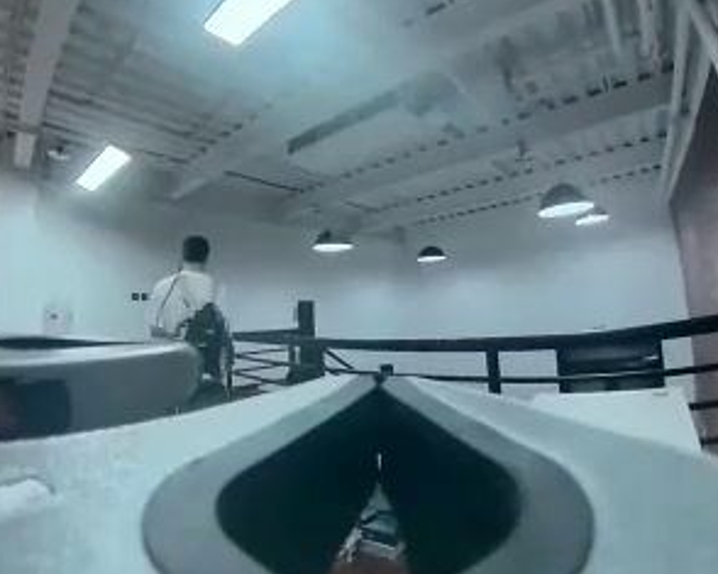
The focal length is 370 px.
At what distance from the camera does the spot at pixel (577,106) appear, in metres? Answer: About 2.947 m.
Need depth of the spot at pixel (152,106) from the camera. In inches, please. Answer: I'd say 112.4 in.
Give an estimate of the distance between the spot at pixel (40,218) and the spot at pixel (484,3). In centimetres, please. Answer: Estimated: 476.6 cm.
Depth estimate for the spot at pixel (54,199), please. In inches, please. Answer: About 138.4 in.
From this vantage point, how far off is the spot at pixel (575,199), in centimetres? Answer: 278.7 cm or so.
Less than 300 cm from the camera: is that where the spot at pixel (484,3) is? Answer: Yep
